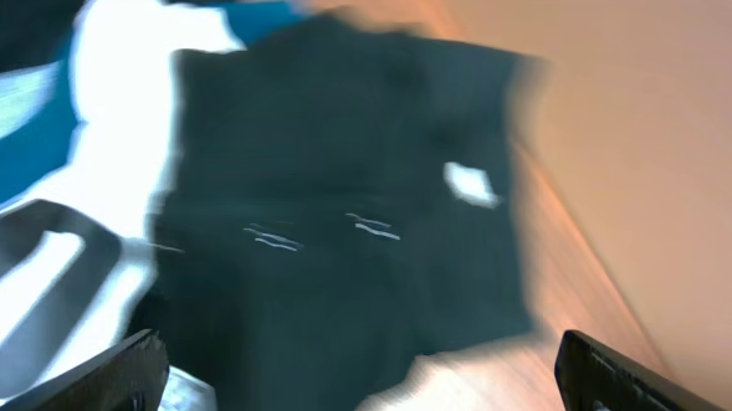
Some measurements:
- Which sits closer to the camera, the surface at (665, 122) or the surface at (548, 133), in this frame?
= surface at (665, 122)
- Tell me how far into the scene the surface at (630, 8) sits, measured from the camera. Answer in m. Leave out the unit.
= 0.364
- How far into the scene is the surface at (548, 66), counting from the camera? Answer in m. Leave out the unit.
= 0.433
- Estimate depth: the surface at (643, 57). Answer in m. Leave out the unit.
= 0.378
- Check whether the distance from the camera to the surface at (718, 83) is below 0.59m.
= Yep
- Give an estimate of the distance between the surface at (722, 70) and the surface at (548, 133). Answer in m. Leave out the unit.
= 0.158
